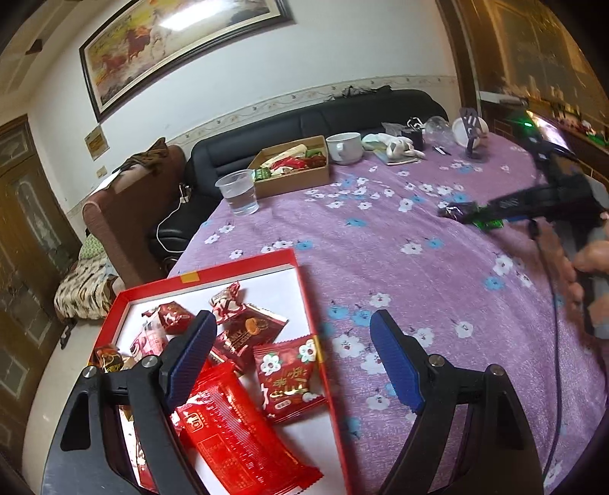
depth diff pixel x=223, y=106 - pixel x=325, y=234	4 feet
farther item, pixel x=304, y=340 vs pixel x=253, y=54	Pixel x=253, y=54
pixel x=486, y=184 depth value	1 foot
